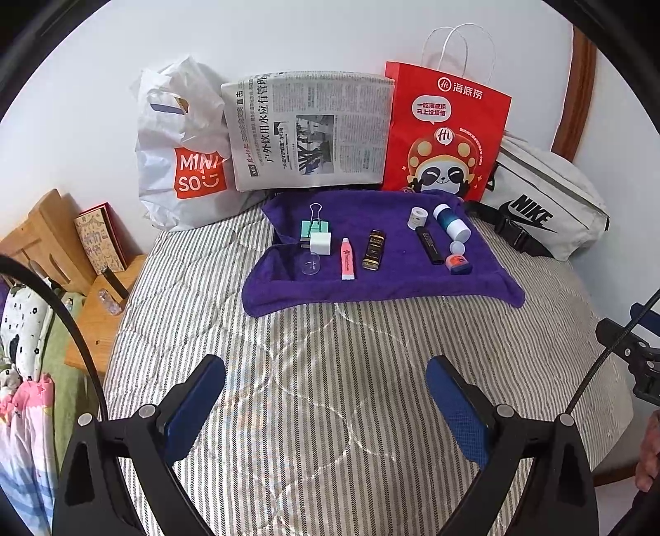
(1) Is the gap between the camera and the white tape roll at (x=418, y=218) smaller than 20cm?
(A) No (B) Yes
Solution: (A) No
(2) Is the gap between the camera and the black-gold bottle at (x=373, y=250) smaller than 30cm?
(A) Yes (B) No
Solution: (B) No
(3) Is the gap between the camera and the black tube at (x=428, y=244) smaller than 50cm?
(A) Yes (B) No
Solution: (A) Yes
